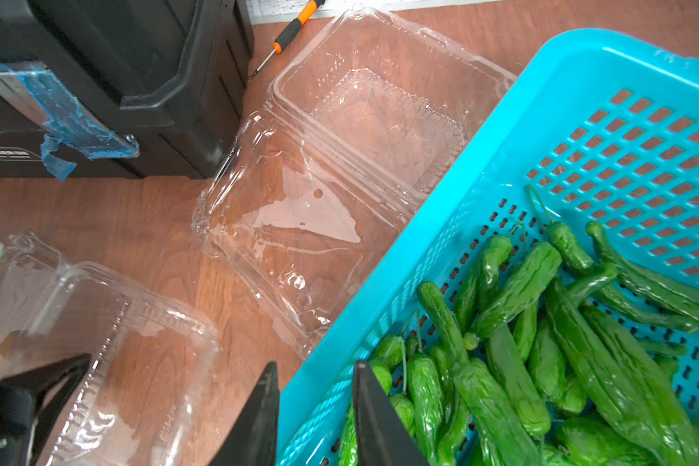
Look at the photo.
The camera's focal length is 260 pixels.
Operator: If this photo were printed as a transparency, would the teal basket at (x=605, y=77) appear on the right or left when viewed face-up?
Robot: Right.
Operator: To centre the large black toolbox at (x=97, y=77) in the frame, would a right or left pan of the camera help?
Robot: Left.
